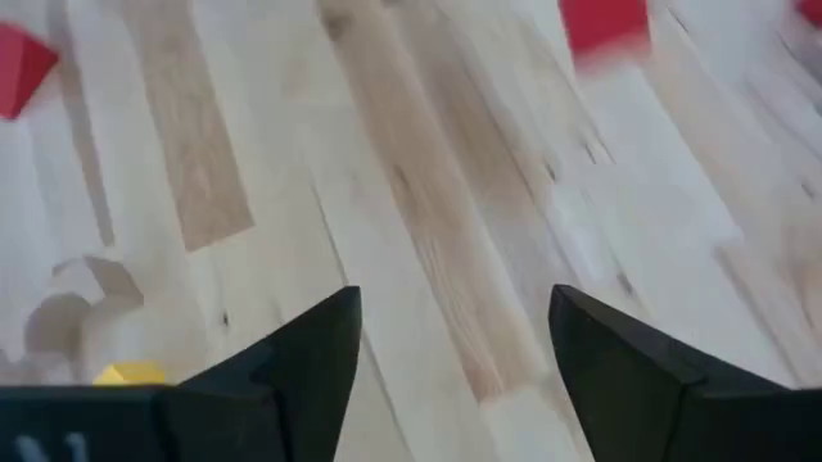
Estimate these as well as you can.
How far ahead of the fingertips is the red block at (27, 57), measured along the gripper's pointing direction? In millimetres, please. 219 mm
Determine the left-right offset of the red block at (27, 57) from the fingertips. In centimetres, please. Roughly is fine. Left 28 cm
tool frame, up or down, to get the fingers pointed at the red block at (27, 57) Up
